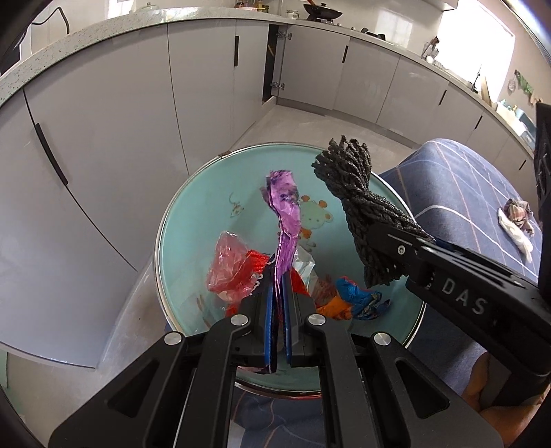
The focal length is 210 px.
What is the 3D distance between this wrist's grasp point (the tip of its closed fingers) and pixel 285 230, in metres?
0.033

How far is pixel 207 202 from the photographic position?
0.651ft

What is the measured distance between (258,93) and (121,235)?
1.071 meters

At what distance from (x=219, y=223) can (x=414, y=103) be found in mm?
1746

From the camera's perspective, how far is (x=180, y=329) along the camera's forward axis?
103mm

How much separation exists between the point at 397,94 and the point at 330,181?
165.4cm

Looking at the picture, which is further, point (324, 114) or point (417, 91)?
point (324, 114)

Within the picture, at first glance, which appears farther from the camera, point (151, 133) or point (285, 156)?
point (151, 133)

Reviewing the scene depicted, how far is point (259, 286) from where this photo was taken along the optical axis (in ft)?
0.351

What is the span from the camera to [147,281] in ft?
2.100

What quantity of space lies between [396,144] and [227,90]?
1443 mm

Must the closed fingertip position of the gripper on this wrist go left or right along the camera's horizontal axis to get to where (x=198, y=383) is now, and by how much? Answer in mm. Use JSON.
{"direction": "left", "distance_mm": 22}

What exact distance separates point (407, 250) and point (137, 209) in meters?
0.644

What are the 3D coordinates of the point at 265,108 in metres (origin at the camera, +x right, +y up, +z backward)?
(-0.078, 0.876, -1.407)

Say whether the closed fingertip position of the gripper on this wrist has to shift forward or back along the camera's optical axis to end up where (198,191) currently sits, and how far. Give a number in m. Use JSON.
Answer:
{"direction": "forward", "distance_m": 0.051}

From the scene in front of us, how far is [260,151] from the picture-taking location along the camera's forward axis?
0.210m

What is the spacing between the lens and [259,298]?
95 mm

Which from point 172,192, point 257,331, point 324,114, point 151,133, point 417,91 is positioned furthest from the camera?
point 324,114

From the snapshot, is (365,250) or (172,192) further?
(172,192)

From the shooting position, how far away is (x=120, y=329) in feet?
1.697

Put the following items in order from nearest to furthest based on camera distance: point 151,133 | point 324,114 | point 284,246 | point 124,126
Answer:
point 284,246 < point 124,126 < point 151,133 < point 324,114

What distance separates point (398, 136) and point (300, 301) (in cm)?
187.8

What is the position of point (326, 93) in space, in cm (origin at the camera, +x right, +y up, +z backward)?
(39.6, 103.8, -139.1)

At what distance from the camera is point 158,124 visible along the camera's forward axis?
480mm

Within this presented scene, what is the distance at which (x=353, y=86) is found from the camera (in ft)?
4.184

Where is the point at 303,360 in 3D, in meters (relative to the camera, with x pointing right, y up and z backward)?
(0.010, -0.048, -0.065)

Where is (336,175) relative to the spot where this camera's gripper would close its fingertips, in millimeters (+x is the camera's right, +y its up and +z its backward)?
(48, 75, -29)
